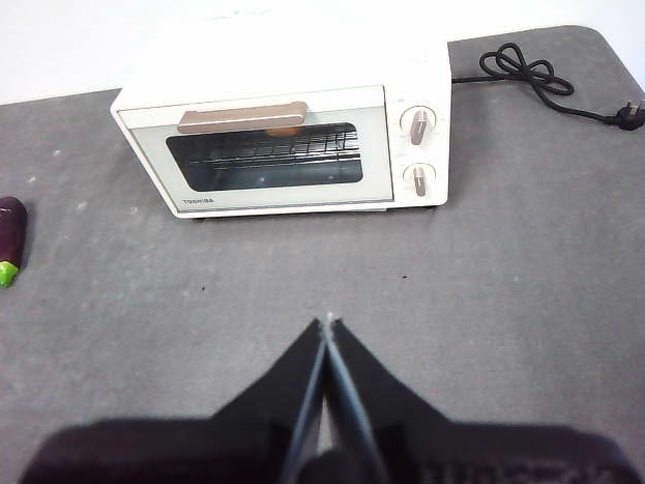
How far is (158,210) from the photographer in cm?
68.3

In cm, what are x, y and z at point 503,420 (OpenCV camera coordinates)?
(16.4, 16.1, 42.3)

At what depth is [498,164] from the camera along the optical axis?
2.085 feet

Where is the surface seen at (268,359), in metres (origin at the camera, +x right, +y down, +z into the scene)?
(-0.058, 0.125, 0.501)

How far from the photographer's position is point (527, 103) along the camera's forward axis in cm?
70.9

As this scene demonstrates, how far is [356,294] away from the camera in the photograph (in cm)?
53.6

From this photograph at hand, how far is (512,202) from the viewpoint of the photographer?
587mm

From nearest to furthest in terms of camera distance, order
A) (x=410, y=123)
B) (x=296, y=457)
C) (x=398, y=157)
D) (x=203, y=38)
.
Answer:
(x=296, y=457) < (x=410, y=123) < (x=398, y=157) < (x=203, y=38)

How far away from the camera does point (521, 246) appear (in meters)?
0.543

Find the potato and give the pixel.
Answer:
[286,130]

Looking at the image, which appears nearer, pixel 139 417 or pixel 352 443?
pixel 352 443

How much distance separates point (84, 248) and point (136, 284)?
0.119 m

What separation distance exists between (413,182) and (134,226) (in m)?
0.398

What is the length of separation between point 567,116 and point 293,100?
43.8cm

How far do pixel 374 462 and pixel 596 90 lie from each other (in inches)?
31.26

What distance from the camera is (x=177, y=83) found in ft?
1.666

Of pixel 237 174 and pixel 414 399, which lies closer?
pixel 414 399

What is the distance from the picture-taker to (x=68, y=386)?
20.43 inches
